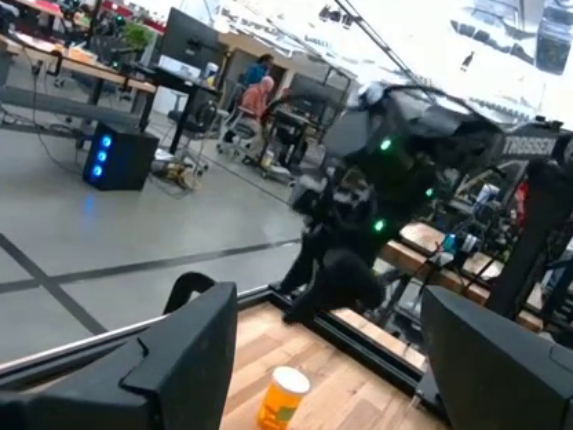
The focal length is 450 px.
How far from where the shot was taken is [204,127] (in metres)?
4.639

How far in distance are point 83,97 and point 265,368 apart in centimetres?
397.4

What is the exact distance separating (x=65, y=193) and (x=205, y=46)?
1.959m

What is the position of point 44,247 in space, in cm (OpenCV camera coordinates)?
(-131.9, 17.8, 244.2)

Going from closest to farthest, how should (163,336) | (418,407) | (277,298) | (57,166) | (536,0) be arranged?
1. (163,336)
2. (418,407)
3. (277,298)
4. (57,166)
5. (536,0)

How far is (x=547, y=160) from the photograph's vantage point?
0.529 m

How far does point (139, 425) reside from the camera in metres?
0.053

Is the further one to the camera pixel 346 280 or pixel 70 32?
pixel 70 32

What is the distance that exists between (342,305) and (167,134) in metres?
4.766

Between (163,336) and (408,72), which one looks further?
(408,72)

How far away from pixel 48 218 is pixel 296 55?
3.428 meters

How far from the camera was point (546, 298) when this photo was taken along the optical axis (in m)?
1.511

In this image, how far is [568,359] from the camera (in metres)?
0.068

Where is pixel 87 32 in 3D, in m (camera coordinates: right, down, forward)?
(-1.489, -1.364, 3.396)

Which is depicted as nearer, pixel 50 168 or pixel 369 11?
pixel 50 168

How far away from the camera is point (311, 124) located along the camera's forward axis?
16.639 ft

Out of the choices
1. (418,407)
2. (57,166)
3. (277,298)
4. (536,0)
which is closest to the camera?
(418,407)

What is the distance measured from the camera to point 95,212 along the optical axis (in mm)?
3148

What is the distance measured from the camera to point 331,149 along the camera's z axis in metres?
0.413

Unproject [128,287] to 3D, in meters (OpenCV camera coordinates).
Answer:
(-0.851, 0.392, 2.408)

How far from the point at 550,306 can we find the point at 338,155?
4.746ft

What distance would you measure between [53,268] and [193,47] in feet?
8.673

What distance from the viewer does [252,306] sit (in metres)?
0.802
